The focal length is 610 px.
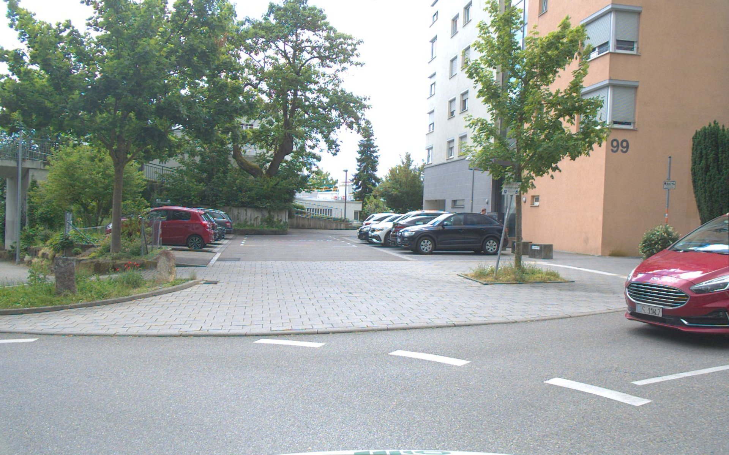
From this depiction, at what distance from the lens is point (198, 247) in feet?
72.9

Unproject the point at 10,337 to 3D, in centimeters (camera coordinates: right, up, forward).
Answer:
(-524, -158, 891)

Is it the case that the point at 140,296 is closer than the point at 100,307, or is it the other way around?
the point at 100,307

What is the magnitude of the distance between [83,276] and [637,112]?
20.2 meters

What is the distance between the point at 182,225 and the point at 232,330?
46.4 ft

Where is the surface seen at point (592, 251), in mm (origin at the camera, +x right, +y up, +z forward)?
(8732, -1034, 24122)

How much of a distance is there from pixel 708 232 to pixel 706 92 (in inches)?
702

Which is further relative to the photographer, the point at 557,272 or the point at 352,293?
the point at 557,272

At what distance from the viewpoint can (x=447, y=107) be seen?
4368 centimetres

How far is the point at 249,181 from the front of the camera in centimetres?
4014

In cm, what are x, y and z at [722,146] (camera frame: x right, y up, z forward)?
(1040, 218, 1810)

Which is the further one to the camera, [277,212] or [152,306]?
[277,212]

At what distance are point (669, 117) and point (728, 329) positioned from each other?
1884cm

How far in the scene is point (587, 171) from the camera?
80.9 ft

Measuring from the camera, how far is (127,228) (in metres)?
20.3

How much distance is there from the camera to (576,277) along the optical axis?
48.4ft

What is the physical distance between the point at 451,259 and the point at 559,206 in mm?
8478

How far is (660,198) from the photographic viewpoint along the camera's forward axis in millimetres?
23715

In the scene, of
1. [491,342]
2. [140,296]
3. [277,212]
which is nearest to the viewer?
[491,342]

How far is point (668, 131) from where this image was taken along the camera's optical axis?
78.2ft

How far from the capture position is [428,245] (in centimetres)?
2347

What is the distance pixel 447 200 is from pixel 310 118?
10991 millimetres

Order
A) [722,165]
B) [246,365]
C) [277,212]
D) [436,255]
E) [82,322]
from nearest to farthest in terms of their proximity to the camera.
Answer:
[246,365]
[82,322]
[722,165]
[436,255]
[277,212]
